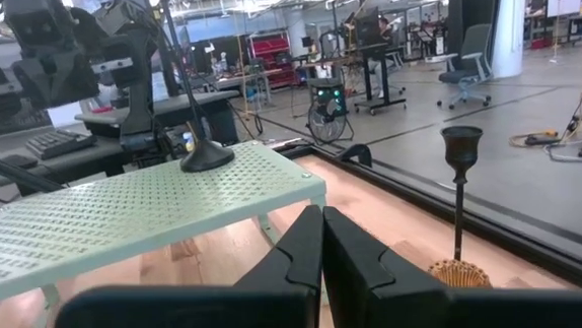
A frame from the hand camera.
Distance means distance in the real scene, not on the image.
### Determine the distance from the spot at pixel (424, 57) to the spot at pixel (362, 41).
1.30 m.

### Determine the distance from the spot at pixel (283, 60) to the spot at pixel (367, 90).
1.43 m.

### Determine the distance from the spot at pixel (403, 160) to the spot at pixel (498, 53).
3.31 m.

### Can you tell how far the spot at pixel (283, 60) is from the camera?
4.89 m.

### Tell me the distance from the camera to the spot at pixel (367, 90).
5.24 m.

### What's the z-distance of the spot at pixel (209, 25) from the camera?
4.37 m.

